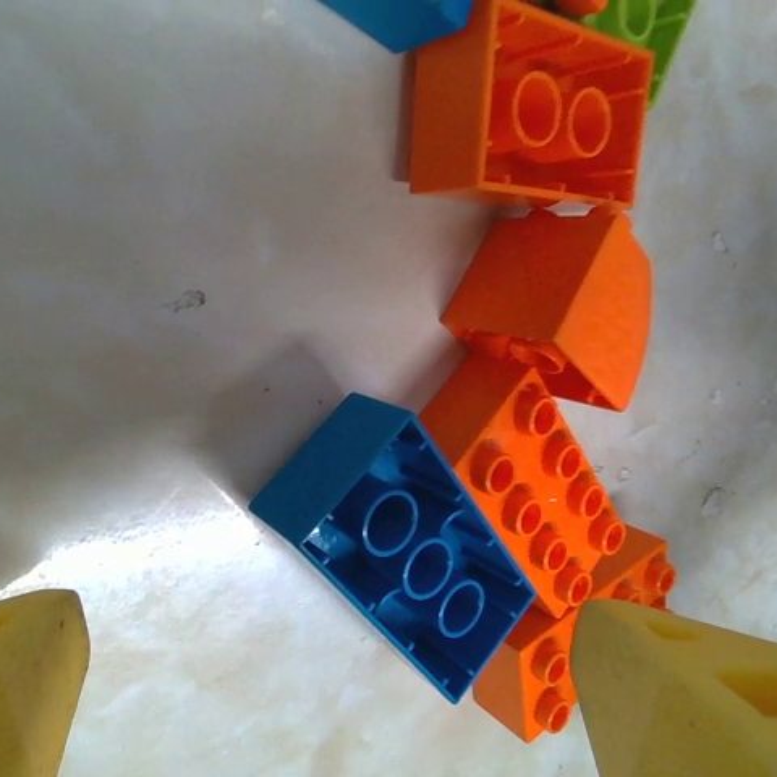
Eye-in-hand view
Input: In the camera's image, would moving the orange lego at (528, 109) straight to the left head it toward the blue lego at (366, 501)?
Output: yes
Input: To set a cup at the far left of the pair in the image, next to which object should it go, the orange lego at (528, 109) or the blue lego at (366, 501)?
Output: the blue lego
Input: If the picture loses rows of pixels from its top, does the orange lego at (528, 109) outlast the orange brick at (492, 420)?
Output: no
